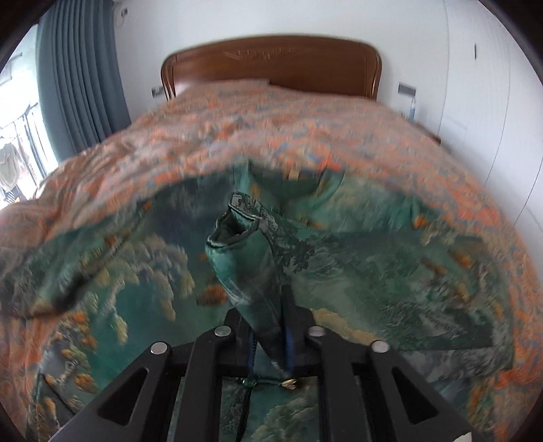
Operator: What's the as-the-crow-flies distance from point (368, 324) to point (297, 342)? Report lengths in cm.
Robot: The distance is about 11.3 centimetres.
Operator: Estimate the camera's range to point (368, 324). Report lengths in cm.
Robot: Roughly 14.7 centimetres from the viewpoint.
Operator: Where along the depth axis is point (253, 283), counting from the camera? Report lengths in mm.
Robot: The camera is 73 millimetres from point (253, 283).
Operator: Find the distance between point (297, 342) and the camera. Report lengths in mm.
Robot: Close to 70 millimetres.
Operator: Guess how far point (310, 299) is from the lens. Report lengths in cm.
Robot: 17.4 centimetres from the camera.
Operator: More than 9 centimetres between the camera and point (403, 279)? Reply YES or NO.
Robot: YES
